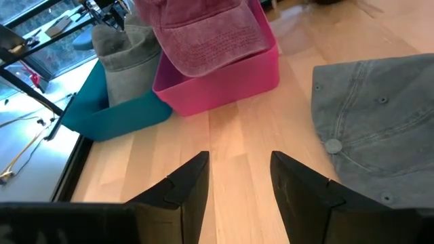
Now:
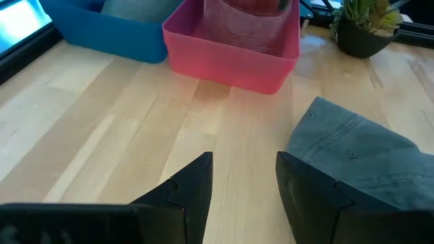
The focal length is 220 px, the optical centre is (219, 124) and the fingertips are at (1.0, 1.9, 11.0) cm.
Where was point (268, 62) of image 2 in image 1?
[253, 63]
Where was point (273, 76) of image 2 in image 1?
[266, 71]
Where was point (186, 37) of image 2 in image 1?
[175, 87]
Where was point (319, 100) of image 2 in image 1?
[317, 69]
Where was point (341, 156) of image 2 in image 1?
[372, 107]
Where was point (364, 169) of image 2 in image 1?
[404, 106]
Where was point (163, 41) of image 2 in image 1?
[160, 100]
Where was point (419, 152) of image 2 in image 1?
out of view
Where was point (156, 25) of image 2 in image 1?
[149, 92]
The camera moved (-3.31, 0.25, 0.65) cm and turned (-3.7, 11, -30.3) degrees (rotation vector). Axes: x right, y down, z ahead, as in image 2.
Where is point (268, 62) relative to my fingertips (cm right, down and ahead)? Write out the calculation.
Match in image 1: (253, 63)
Lens distortion: small
Without the rotation = (253, 63) rotated by (3.7, -11, 30.3) degrees = (242, 64)
Disparity in x = 242 - 268 = -26 px
Pixels from centre = 242 - 219 = 23 px
Depth = (focal length * move right - pixels from centre * move ahead) / disparity = (220 * (-3.31) - 23 * 0.65) / (-26) = (-728.2 - 14.95) / (-26) = -743.15 / (-26) = 28.6 cm
Right of the camera = (x - centre x) * depth / focal length = (268 - 219) * 28.6 / 220 = 6.4 cm
Down from the camera = (y - centre y) * depth / focal length = (62 - 124) * 28.6 / 220 = -8.1 cm
From the fingertips = (right, down, depth) - fingertips = (6.4, -8.1, 28.6) - (1.0, 1.9, 11.0) = (5.4, -10.0, 17.6) cm
Between the fingers? no
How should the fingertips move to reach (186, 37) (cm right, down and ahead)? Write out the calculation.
Match in image 1: (175, 87)
Lens distortion: small
Without the rotation = (175, 87) rotated by (3.7, -11, 30.3) degrees = (161, 41)
Disparity in x = 161 - 186 = -25 px
Pixels from centre = 161 - 219 = -58 px
Depth = (focal length * move right - pixels from centre * move ahead) / disparity = (220 * (-3.31) - (-58) * 0.65) / (-25) = (-728.2 - (-37.7)) / (-25) = -690.5 / (-25) = 27.6 cm
Right of the camera = (x - centre x) * depth / focal length = (186 - 219) * 27.6 / 220 = -4.1 cm
Down from the camera = (y - centre y) * depth / focal length = (37 - 124) * 27.6 / 220 = -10.9 cm
From the fingertips = (right, down, depth) - fingertips = (-4.1, -10.9, 27.6) - (1.0, 1.9, 11.0) = (-5.1, -12.8, 16.6) cm
Between the fingers? no
